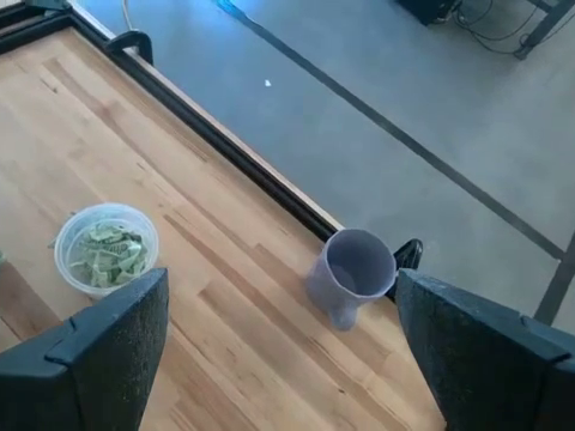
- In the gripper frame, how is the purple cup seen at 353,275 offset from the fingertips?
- Right by 4.7 inches, down by 7.6 inches and forward by 13.8 inches.
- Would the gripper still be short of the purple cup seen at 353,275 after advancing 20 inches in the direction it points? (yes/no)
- No.
